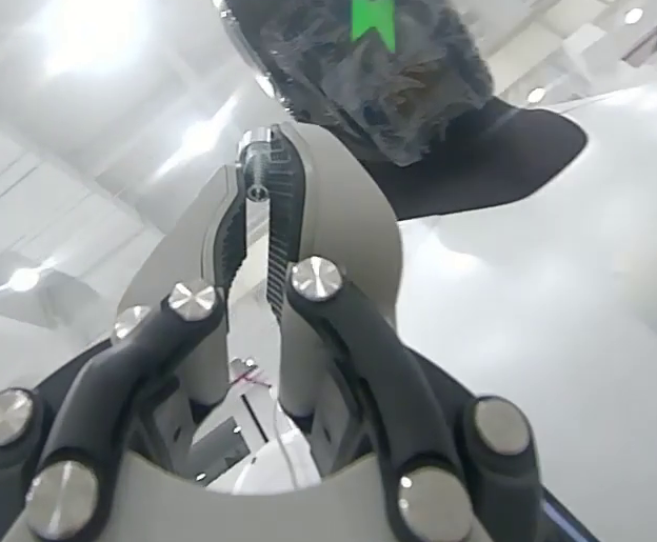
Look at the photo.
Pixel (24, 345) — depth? 5.47 metres
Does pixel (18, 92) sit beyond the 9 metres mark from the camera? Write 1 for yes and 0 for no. 0
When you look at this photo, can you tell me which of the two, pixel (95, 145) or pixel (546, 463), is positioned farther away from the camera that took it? pixel (95, 145)
